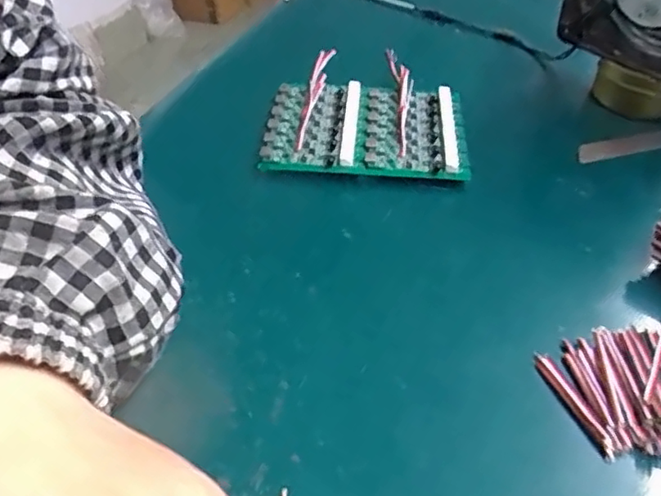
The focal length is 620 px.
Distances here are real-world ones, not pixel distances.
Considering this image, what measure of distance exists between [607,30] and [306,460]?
1.184ft

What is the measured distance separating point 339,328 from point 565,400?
0.10 meters

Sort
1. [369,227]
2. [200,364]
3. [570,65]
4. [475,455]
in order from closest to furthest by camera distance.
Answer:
[475,455], [200,364], [369,227], [570,65]

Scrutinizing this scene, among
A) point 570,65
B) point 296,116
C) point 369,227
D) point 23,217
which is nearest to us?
point 23,217

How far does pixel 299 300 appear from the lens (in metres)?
0.30

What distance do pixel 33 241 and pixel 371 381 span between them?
14.1cm

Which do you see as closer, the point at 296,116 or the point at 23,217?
the point at 23,217

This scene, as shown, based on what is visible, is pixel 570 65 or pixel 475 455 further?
pixel 570 65

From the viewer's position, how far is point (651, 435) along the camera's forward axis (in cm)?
23.3

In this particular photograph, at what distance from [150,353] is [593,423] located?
6.95 inches

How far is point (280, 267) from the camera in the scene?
12.43 inches

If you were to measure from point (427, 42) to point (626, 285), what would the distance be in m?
0.34

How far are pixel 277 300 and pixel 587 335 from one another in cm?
14.4

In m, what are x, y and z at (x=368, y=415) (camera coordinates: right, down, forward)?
(0.016, 0.069, 0.253)

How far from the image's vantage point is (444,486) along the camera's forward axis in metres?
0.23

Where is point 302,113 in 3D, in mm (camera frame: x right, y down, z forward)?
(-18, -88, 404)

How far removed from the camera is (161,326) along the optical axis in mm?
244

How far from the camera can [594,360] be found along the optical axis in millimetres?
264

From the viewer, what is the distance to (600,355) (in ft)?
0.86

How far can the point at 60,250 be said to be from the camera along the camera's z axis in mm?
212

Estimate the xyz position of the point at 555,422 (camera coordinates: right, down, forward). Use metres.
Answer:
(0.092, 0.071, 0.246)

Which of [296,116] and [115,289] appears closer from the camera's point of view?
[115,289]

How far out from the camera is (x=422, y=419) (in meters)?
0.25
